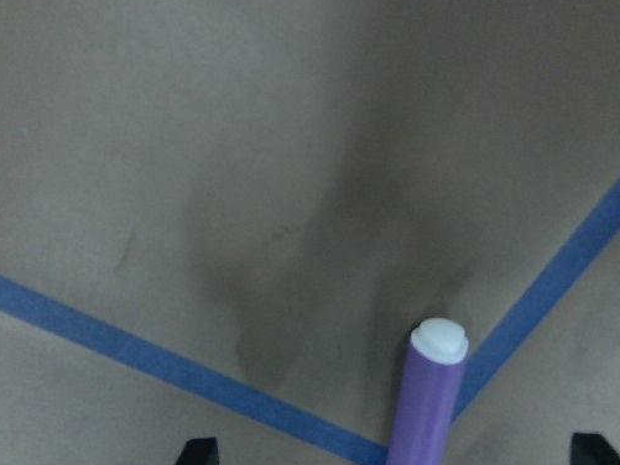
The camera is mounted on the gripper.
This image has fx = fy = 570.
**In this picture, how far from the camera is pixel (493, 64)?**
130 mm

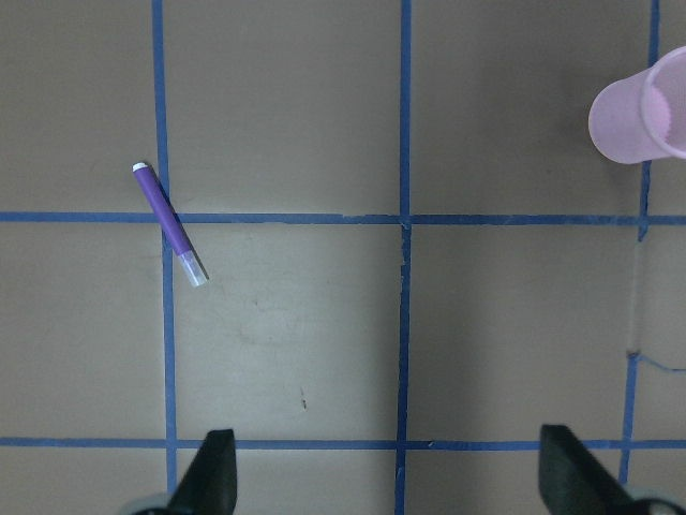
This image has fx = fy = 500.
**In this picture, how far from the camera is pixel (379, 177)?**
500 mm

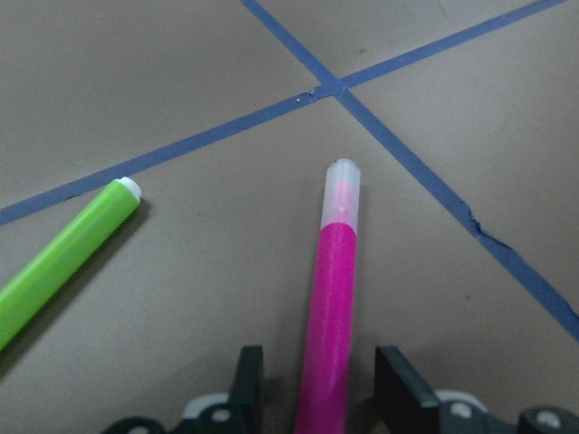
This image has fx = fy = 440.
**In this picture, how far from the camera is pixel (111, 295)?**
176 mm

